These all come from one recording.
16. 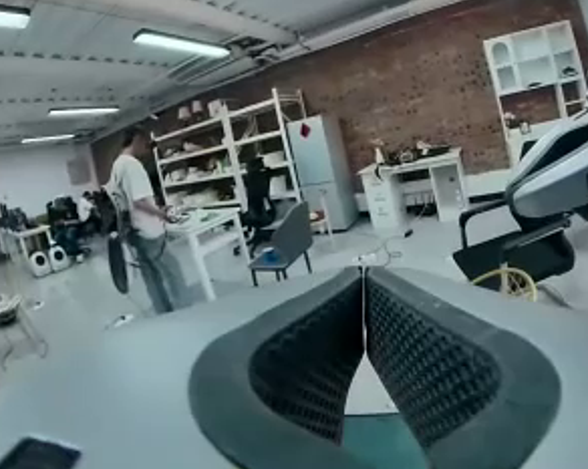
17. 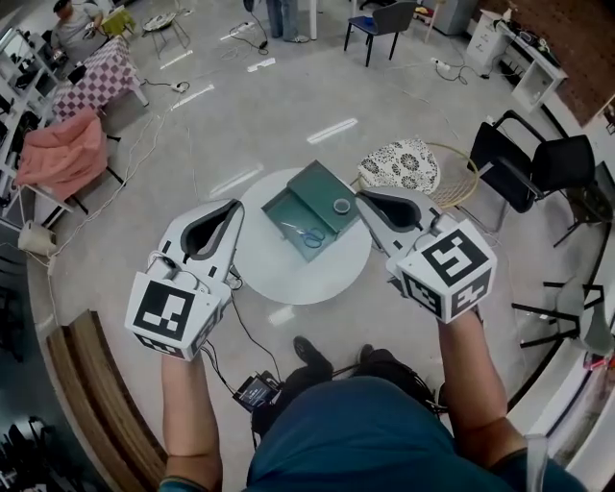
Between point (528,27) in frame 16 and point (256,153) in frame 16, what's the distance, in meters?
6.92 m.
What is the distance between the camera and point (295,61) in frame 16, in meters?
6.65 m.
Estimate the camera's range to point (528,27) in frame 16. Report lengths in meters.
3.81 m.
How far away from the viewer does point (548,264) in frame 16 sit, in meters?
1.95 m.
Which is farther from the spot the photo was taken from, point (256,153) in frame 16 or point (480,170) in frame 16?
Point (256,153) in frame 16.
